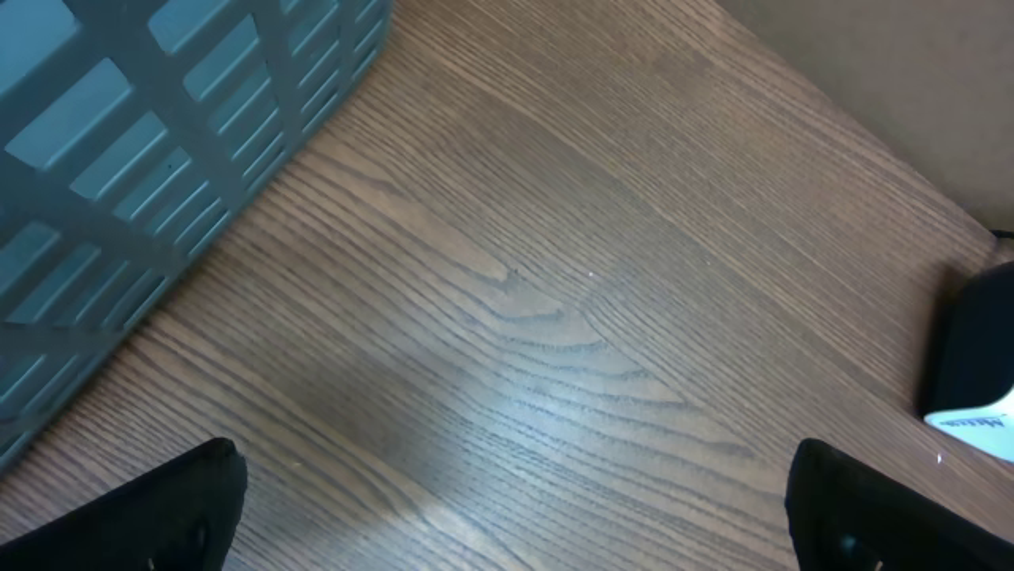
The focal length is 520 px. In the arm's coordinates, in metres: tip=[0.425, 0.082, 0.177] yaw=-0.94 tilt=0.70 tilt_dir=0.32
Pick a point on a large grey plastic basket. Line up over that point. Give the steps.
Large grey plastic basket: at (167, 95)
Where the gripper would land: (417, 417)
Offset right in the image ≈ -0.078 m
Offset up in the image ≈ 0.086 m
Image right, in the arm's axes = (cos(yaw), sin(yaw)) = (cos(-0.94), sin(-0.94)) = (0.590, -0.808)
Image up, in the arm's axes = (-sin(yaw), cos(yaw)) = (0.808, 0.590)
Move = offset right × image right + offset up × image up = -0.078 × (0.590, -0.808) + 0.086 × (0.808, 0.590) = (0.023, 0.114) m
Target = tip + move = (0.425, 0.082) + (0.023, 0.114) = (0.448, 0.196) m
Length of the move = √(0.023² + 0.114²) = 0.116 m
Already lined up (within 0.02 m)? 0.116 ≥ 0.02, so no
